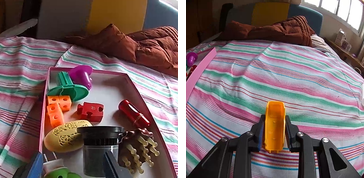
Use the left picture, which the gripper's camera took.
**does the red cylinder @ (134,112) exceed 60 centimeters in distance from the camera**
no

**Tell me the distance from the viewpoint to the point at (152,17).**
about 88.1 centimeters

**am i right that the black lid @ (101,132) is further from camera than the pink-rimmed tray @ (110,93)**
no

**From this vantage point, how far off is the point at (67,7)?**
about 91.1 centimeters

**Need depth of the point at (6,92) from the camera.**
about 26.9 centimeters

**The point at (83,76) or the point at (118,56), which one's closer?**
the point at (83,76)

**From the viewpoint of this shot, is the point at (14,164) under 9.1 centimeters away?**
no

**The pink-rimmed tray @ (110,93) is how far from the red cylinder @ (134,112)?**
about 8.1 centimeters

